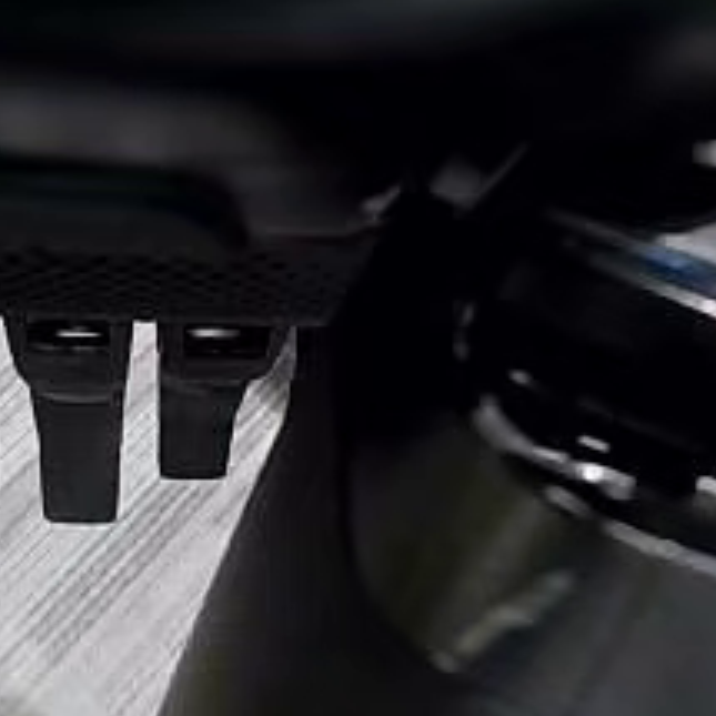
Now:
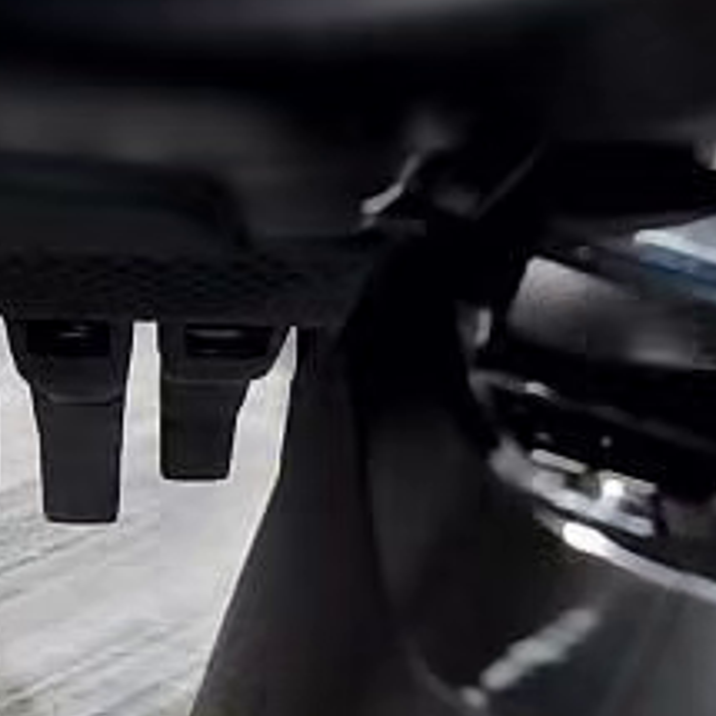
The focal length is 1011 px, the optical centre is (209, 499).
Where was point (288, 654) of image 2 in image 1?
on the gripper
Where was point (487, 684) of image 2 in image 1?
on the gripper
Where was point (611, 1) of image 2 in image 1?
on the gripper
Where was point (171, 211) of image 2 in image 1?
on the gripper
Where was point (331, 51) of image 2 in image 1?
on the gripper
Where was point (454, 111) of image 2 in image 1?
on the gripper
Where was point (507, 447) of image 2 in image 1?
on the gripper
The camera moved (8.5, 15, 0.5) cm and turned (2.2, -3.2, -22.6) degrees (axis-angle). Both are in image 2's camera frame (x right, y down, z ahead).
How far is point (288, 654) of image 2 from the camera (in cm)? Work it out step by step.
Same point in image 1: it moves with the camera, so can't triangulate
Depth by eye ≈ 7.1 cm
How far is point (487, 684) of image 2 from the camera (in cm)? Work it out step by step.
Same point in image 1: it moves with the camera, so can't triangulate
Depth by eye ≈ 6.0 cm
